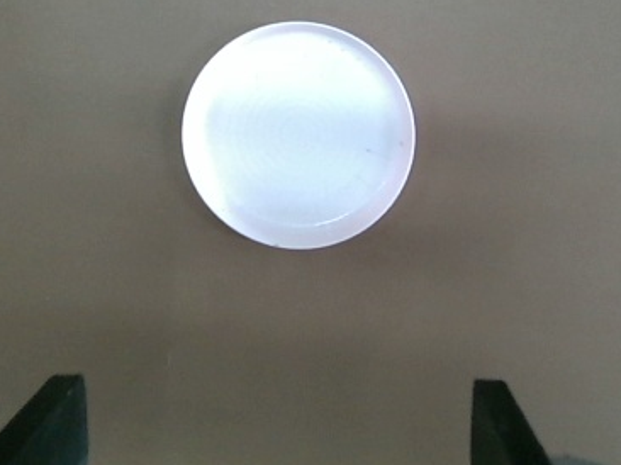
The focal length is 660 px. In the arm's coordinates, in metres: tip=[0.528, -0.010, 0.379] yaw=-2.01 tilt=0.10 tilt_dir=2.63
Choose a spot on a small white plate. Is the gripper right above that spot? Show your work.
Small white plate: pixel (297, 119)
Spot straight below the gripper: (314, 130)
Gap right in the picture ≈ -0.013 m
Gap up in the picture ≈ 0.009 m
Picture right, in the arm's axes = (cos(yaw), sin(yaw)) = (cos(-2.01), sin(-2.01)) = (-0.425, -0.905)
Picture up, in the arm's axes = (-sin(yaw), cos(yaw)) = (0.905, -0.425)
Move = gap right * picture right + gap up * picture up = -0.013 * (-0.425, -0.905) + 0.009 * (0.905, -0.425) = (0.014, 0.008) m
Goal = tip + move = (0.528, -0.010) + (0.014, 0.008) = (0.542, -0.002) m
Distance to move = sqrt(0.014^2 + 0.008^2) = 0.016 m
Lined up (within 0.02 m)? 0.016 < 0.02, so yes
